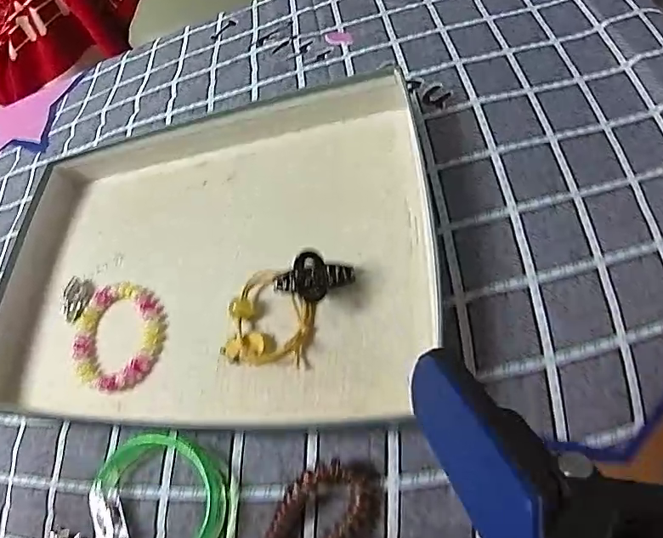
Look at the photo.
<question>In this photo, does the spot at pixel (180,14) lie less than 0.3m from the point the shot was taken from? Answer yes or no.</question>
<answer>No</answer>
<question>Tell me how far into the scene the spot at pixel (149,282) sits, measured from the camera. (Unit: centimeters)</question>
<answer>32cm</answer>
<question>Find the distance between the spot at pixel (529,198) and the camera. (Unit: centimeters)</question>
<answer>28cm</answer>
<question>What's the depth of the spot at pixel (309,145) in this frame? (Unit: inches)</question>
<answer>13in</answer>
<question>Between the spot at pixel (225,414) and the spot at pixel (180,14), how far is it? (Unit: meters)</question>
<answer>0.58m</answer>
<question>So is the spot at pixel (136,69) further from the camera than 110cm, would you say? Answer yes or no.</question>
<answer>No</answer>
